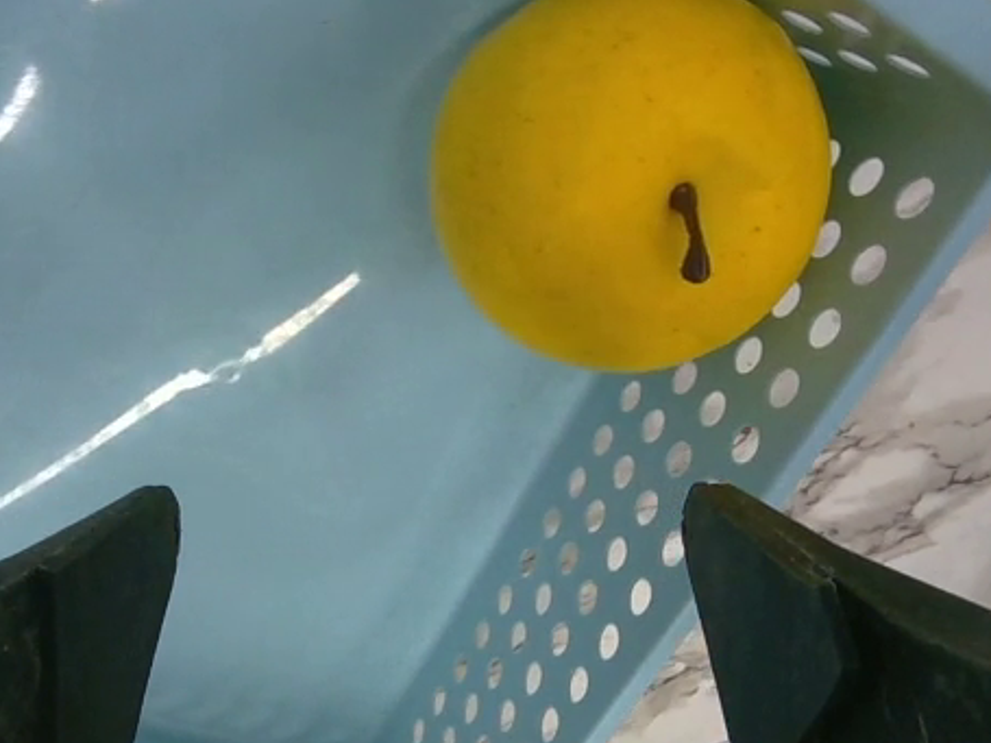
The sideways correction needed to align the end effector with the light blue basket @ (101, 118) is 8 centimeters left.
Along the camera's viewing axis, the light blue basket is 20 centimeters out.
